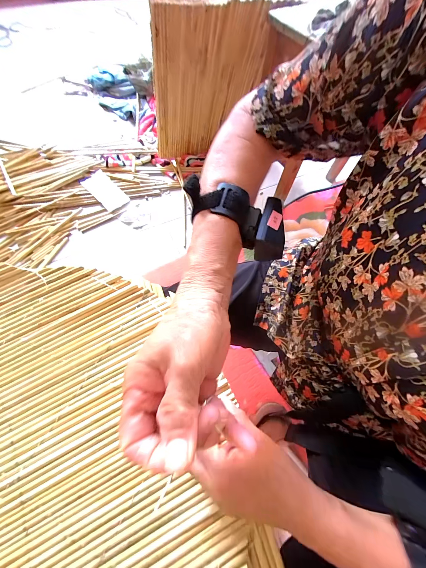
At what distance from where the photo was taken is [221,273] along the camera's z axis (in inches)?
8.04

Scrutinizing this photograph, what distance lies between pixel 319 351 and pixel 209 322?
17.4cm

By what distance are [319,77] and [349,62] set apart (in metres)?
0.025

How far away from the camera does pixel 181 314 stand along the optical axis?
17.0 cm

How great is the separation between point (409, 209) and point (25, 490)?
0.500 m

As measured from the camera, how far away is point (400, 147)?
17.5cm

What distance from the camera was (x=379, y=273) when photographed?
188 millimetres

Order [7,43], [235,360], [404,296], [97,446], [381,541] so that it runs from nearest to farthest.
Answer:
[404,296] < [381,541] < [97,446] < [235,360] < [7,43]

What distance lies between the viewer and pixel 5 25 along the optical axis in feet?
3.930

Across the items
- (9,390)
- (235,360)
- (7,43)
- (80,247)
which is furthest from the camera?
(7,43)

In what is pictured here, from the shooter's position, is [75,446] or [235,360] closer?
[75,446]

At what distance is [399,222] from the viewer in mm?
172

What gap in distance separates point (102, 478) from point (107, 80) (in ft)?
4.785

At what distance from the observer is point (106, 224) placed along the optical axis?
79.1 centimetres

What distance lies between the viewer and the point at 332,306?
24.8 centimetres

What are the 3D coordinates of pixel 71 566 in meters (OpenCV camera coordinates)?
(-0.159, 0.316, 0.256)

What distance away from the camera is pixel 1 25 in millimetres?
1191

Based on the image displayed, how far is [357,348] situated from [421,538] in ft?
0.499

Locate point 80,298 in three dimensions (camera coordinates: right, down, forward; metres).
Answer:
(-0.212, 0.024, 0.365)

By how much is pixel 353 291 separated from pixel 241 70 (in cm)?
85.1

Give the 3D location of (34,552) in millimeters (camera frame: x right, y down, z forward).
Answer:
(-206, 308, 262)

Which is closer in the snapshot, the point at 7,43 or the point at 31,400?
the point at 31,400

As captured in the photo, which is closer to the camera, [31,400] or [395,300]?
[395,300]
